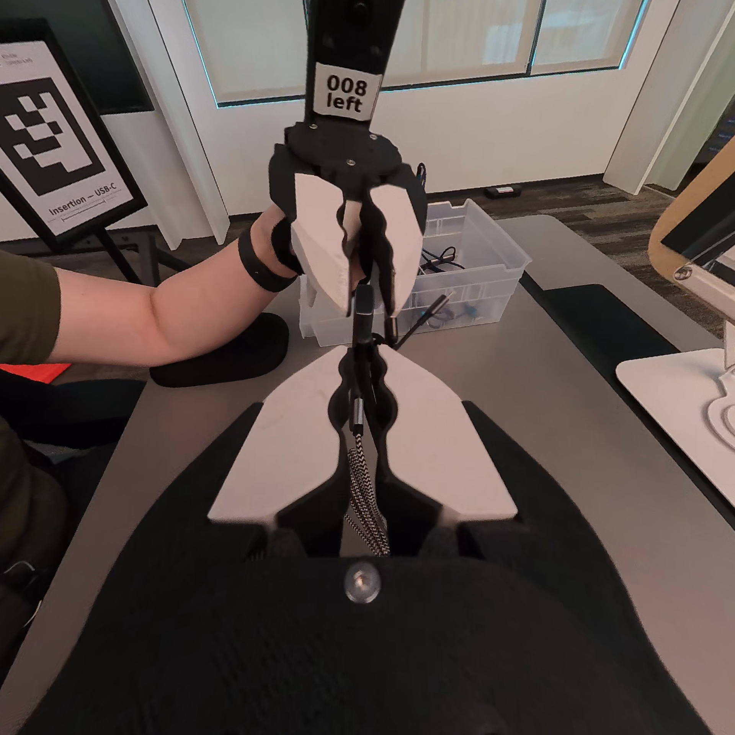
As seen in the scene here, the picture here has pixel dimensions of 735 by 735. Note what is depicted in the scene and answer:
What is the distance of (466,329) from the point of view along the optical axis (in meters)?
0.45

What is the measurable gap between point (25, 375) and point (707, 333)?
7.174ft

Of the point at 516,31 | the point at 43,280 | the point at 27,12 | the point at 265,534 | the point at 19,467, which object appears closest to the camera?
the point at 265,534

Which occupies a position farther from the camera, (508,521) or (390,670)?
(508,521)

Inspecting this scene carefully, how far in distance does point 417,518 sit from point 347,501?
1.8cm

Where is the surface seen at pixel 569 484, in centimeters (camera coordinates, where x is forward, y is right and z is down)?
(29.2, 19.1, 11.0)

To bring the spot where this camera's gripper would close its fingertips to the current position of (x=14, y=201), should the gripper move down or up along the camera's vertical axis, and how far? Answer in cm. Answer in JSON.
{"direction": "up", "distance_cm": 29.1}

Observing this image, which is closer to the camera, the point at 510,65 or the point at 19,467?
the point at 19,467

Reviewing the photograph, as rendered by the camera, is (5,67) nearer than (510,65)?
Yes

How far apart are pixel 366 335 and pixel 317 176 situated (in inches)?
4.16

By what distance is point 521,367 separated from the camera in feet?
1.28

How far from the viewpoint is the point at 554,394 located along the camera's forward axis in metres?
0.36

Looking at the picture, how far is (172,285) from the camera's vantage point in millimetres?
345

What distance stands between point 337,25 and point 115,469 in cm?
42.0

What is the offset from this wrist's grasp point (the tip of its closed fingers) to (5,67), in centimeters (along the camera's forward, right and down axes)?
(36.3, -59.6, -48.8)

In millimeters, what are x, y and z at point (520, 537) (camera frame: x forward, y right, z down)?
(60, 30, 33)

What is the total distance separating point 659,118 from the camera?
228.8 centimetres

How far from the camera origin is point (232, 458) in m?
0.08

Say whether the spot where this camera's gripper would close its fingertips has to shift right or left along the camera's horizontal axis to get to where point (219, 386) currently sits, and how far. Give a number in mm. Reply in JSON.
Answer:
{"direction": "left", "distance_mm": 193}

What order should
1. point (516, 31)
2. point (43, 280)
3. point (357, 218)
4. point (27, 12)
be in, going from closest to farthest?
point (357, 218) < point (43, 280) < point (27, 12) < point (516, 31)

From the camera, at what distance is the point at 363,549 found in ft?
0.87

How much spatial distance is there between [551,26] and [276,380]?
10.605 feet

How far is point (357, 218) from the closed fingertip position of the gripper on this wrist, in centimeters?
10.9

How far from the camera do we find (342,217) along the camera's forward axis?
0.17 m

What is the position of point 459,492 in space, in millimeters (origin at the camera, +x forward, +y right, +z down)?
(69, 21, 28)

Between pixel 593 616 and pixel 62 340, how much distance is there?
0.45m

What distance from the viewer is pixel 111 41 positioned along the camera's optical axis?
896 millimetres
